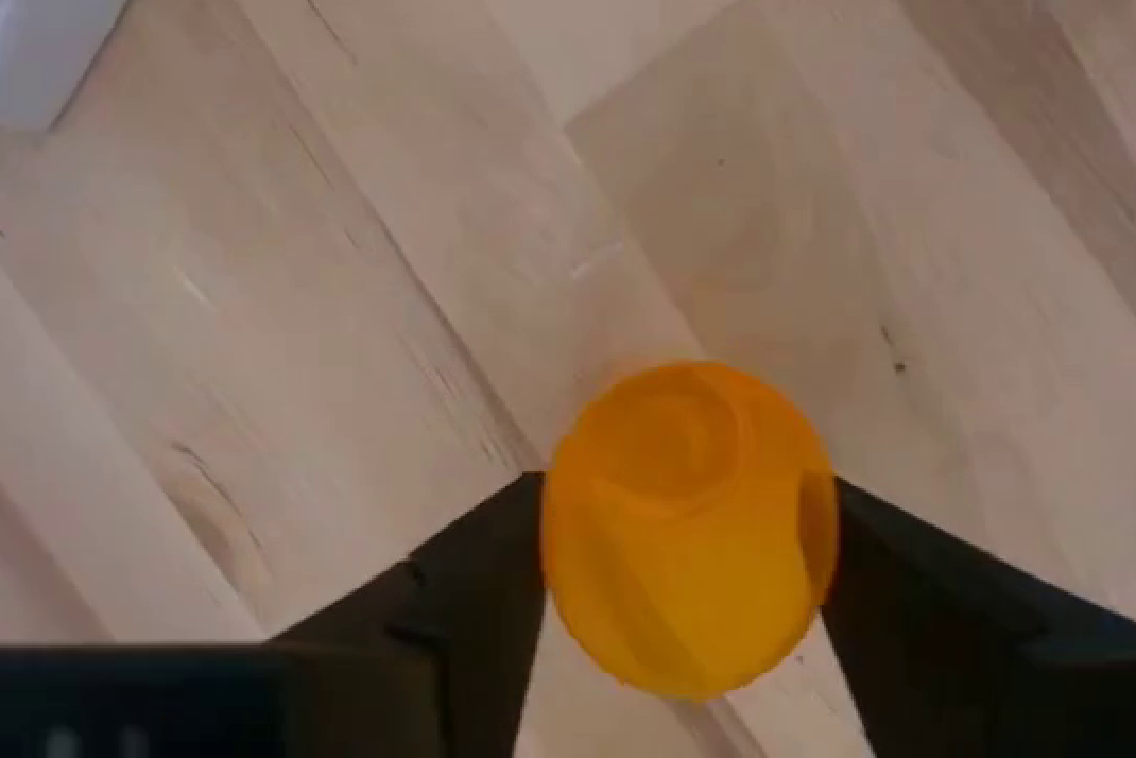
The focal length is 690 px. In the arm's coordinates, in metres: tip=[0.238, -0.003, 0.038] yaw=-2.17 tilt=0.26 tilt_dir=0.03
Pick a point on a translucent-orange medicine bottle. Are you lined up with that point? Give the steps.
Translucent-orange medicine bottle: at (689, 525)
Spot straight below the gripper: (683, 497)
Offset right in the picture ≈ 0.002 m
Offset up in the picture ≈ 0.002 m
Picture right, in the arm's axes = (cos(yaw), sin(yaw)) = (cos(-2.17), sin(-2.17)) = (-0.564, -0.826)
Picture up, in the arm's axes = (-sin(yaw), cos(yaw)) = (0.826, -0.564)
Move = offset right × picture right + offset up × picture up = 0.002 × (-0.564, -0.826) + 0.002 × (0.826, -0.564) = (0.001, -0.003) m
New position = tip + move = (0.238, -0.003) + (0.001, -0.003) = (0.239, -0.006) m
Distance to move = √(0.001² + (-0.003)²) = 0.003 m
Lined up (within 0.02 m)? 0.003 < 0.02, so yes
